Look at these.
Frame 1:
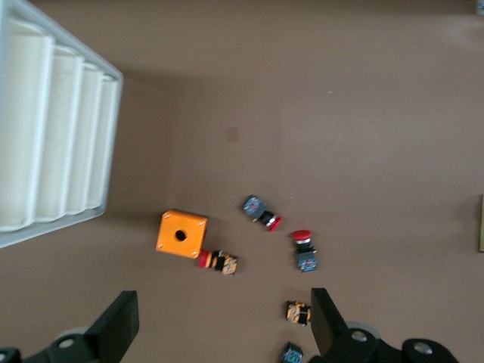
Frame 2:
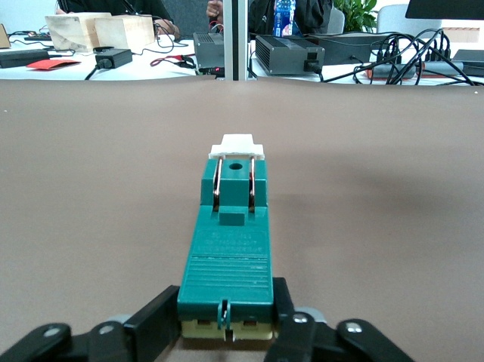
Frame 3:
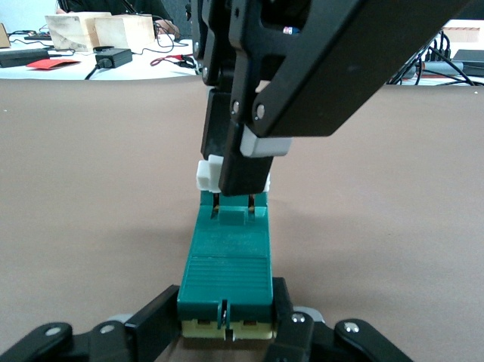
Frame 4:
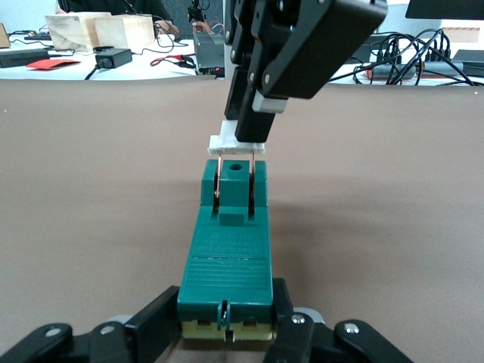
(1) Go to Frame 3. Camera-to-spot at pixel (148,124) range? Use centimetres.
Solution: 37.3 centimetres
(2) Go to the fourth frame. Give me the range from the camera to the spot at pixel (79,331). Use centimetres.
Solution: 14.3 centimetres
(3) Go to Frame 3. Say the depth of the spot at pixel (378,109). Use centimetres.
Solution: 42.8 centimetres
